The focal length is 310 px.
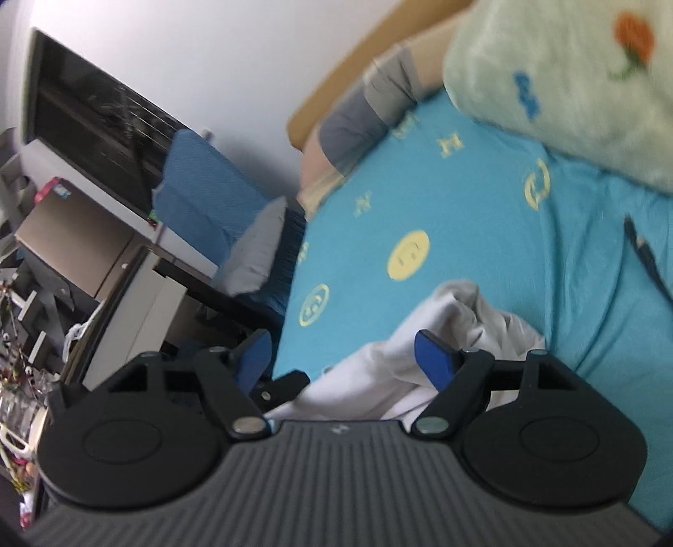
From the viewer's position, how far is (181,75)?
40.28 inches

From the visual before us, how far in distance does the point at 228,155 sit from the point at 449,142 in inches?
44.39

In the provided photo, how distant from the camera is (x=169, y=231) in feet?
5.78

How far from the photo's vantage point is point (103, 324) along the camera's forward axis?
2.056 feet

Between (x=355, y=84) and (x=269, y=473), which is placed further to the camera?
(x=355, y=84)

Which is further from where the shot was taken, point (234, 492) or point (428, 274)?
point (428, 274)

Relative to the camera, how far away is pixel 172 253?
6.205ft

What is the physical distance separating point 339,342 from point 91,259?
190.3 cm

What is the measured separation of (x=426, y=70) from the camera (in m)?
0.56

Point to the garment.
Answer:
(446, 320)

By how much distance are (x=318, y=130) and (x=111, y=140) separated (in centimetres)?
146.3

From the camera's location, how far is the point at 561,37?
164mm

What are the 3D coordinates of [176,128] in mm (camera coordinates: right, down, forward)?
(-801, -644, 1262)

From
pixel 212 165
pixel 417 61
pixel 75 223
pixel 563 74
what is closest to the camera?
pixel 563 74

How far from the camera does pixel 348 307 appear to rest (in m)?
0.44

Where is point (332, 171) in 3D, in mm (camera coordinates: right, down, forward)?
(-21, -220, 740)

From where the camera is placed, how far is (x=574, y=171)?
25.4cm

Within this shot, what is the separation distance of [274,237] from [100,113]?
56.70 inches

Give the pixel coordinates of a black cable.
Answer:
(648,261)
